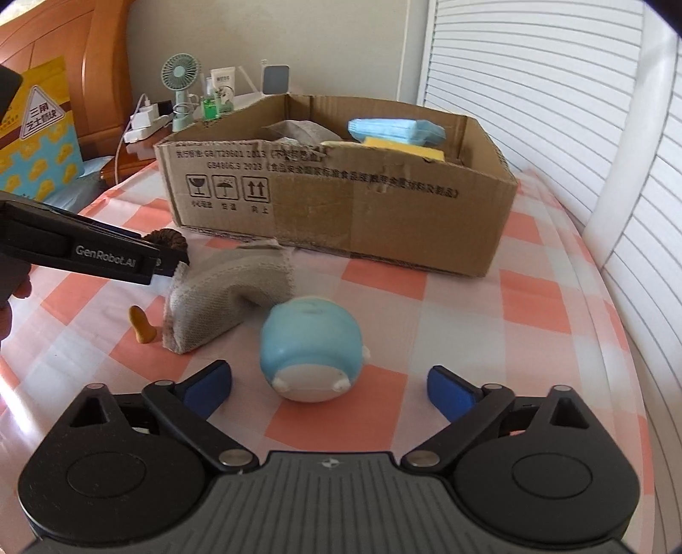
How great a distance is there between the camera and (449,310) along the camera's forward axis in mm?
192

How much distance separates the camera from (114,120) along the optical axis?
23.41 inches

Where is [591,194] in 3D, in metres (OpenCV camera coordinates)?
(0.343, -0.130, 0.300)

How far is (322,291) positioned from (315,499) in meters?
0.158

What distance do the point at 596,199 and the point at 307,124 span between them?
1.239 feet

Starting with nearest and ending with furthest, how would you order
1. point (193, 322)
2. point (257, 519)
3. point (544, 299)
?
point (257, 519), point (193, 322), point (544, 299)

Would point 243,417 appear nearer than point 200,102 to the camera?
Yes

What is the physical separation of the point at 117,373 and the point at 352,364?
5.20 inches

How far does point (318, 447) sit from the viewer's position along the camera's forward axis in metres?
0.129

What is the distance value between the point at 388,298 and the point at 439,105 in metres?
0.770

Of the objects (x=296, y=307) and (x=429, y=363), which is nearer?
(x=296, y=307)

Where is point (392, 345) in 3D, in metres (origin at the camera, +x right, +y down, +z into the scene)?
(0.034, 0.029, 0.173)

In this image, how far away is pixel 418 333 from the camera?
0.179 meters

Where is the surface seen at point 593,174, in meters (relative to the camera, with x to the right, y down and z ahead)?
(0.343, -0.155, 0.289)

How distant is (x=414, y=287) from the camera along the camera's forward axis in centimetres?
20.7

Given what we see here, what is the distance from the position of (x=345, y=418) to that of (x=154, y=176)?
355mm

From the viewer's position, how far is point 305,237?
0.221 meters

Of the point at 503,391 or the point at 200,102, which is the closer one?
the point at 503,391

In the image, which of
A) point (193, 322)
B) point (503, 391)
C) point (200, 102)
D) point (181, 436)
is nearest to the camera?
point (181, 436)

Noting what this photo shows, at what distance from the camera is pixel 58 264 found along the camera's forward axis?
0.092 meters

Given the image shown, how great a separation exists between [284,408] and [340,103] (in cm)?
37.4

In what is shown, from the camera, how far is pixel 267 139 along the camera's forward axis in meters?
0.351

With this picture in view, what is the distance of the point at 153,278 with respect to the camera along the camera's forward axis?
0.671ft
